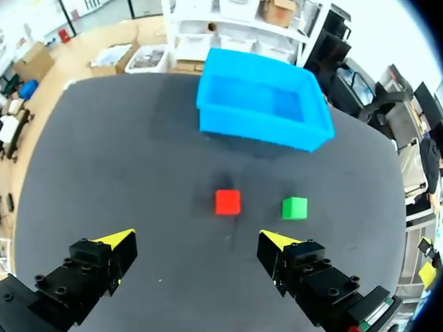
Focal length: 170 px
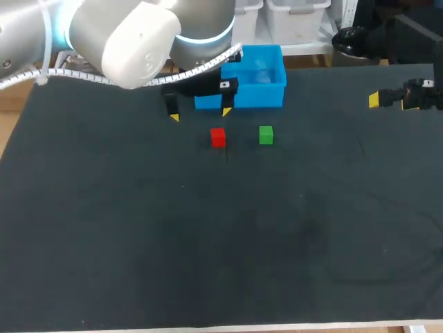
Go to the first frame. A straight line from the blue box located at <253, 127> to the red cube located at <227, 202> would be five inches long.
